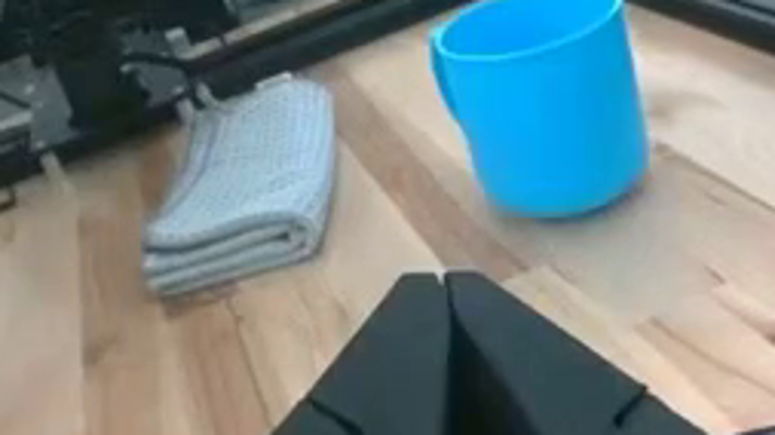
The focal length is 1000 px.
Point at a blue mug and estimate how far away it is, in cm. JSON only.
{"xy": [531, 53], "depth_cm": 41.9}
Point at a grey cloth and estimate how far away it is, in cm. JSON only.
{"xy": [237, 222], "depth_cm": 50.9}
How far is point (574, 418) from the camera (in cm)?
7.1
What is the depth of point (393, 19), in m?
0.799
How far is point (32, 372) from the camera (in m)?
0.494
